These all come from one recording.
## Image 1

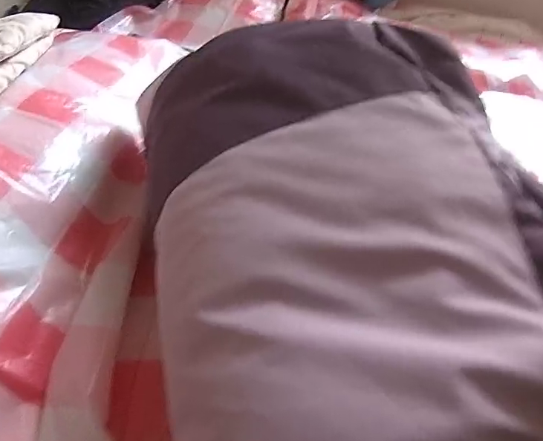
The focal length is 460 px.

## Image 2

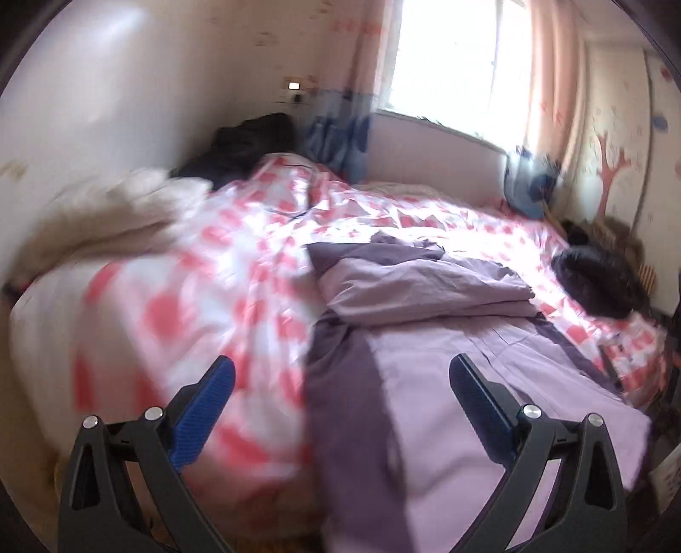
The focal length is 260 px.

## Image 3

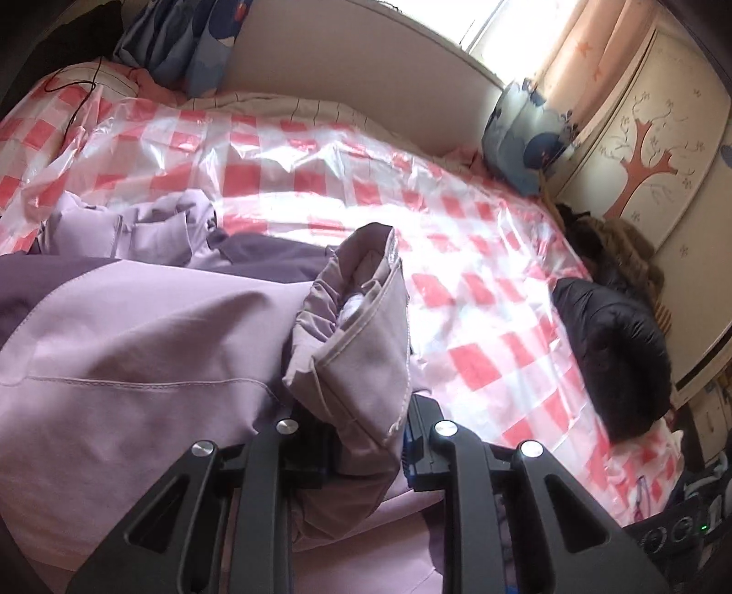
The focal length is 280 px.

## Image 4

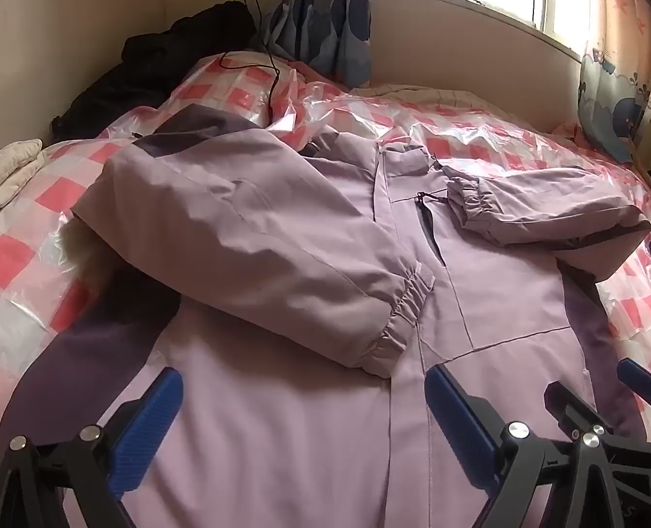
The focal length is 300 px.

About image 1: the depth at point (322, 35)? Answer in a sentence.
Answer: From the lens, point (322, 35) is about 272 mm away.
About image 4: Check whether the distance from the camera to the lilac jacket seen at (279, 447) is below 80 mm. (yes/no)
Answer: No.
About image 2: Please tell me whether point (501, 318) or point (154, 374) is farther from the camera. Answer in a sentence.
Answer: Comparing point (154, 374) and point (501, 318), the more distant object is point (501, 318).
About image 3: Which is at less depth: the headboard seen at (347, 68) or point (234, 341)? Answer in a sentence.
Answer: Out of the headboard seen at (347, 68) and point (234, 341), closest to the camera is point (234, 341).
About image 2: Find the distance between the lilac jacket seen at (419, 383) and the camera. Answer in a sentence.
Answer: The distance between the lens and the lilac jacket seen at (419, 383) is 300 mm.
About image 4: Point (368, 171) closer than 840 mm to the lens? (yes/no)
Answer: Yes.
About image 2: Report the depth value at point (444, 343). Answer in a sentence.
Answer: Looking through the camera, point (444, 343) is about 374 mm away.
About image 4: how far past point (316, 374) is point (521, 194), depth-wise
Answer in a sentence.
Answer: Point (521, 194) is farther from the camera than point (316, 374) by 159 mm.
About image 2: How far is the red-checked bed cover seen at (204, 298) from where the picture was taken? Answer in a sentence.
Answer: The red-checked bed cover seen at (204, 298) sits 302 mm from the camera.
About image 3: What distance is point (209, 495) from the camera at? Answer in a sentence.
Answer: Point (209, 495) sits 49 mm from the camera.
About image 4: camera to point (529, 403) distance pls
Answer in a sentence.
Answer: The image puts point (529, 403) at a depth of 175 mm.
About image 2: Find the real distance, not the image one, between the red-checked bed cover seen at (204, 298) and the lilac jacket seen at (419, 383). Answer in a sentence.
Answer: A straight line from the red-checked bed cover seen at (204, 298) to the lilac jacket seen at (419, 383) would be 290 mm long.
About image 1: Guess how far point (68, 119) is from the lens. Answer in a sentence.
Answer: The image puts point (68, 119) at a depth of 380 mm.
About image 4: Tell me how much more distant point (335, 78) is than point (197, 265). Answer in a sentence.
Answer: The front-to-back separation from point (197, 265) back to point (335, 78) is 622 mm.
